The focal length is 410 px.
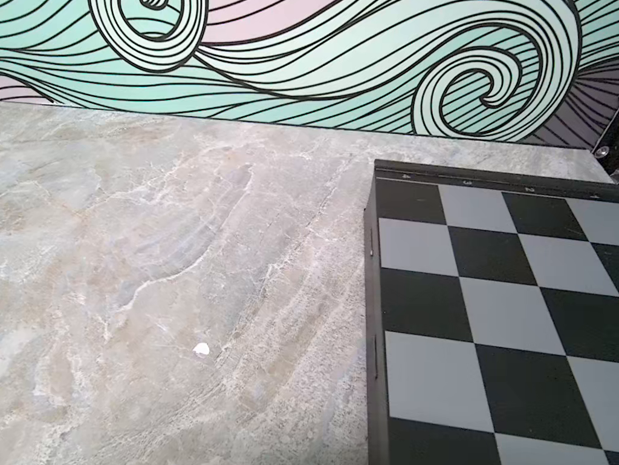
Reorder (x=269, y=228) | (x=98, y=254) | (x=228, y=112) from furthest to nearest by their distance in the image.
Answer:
(x=228, y=112), (x=269, y=228), (x=98, y=254)

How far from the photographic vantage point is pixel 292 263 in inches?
10.31

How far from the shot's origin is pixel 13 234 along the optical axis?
0.255m

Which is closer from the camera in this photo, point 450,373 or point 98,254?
point 450,373

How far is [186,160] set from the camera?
1.110 feet

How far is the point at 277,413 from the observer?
0.618 ft

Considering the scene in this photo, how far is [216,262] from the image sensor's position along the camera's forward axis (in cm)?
25.6

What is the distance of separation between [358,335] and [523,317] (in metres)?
0.079

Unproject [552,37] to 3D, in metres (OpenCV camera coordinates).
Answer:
(0.221, -0.165, 0.425)

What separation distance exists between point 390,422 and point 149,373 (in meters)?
0.120

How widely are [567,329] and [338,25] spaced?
12.84 inches

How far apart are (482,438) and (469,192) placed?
0.153 m

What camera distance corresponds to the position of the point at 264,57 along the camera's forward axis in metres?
0.425

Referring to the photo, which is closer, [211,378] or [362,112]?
[211,378]

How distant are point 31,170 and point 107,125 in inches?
3.27

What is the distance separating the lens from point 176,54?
418mm

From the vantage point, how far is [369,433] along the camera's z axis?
0.181 meters

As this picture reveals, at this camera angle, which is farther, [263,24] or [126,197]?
[263,24]

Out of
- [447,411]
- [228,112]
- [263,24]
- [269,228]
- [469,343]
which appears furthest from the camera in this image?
[228,112]

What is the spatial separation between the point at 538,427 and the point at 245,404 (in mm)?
122

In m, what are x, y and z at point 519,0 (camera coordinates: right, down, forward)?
(0.184, -0.190, 0.409)

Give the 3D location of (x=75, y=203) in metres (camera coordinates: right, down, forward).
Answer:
(-0.171, -0.020, 0.285)

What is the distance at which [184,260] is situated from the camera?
0.255 metres
